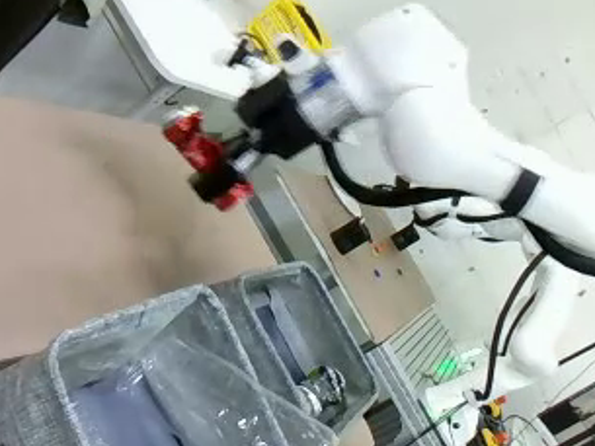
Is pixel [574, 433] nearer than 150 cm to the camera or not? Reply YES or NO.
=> NO
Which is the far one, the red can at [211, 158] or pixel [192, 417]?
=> red can at [211, 158]
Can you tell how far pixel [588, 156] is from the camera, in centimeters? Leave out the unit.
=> 321
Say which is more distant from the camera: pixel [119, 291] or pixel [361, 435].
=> pixel [361, 435]
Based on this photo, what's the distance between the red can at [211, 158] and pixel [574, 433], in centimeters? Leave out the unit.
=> 234
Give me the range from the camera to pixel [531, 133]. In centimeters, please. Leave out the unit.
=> 332
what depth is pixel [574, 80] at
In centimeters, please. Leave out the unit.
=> 324
